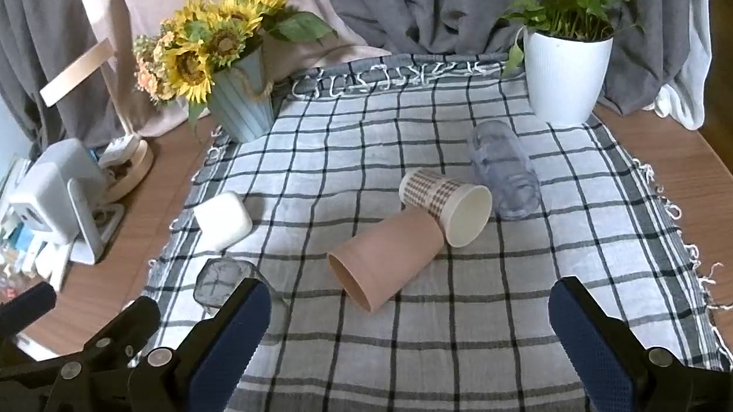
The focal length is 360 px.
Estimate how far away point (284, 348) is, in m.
0.34
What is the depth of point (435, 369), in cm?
30.7
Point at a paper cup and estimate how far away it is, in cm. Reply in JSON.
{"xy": [461, 206], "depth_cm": 37.5}
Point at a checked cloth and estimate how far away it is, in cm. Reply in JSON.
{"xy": [461, 365], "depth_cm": 30.6}
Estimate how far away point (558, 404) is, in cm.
26.0
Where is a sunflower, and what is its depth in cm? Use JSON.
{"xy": [186, 63], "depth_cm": 44.5}
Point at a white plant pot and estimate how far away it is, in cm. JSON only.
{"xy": [565, 71], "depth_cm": 46.8}
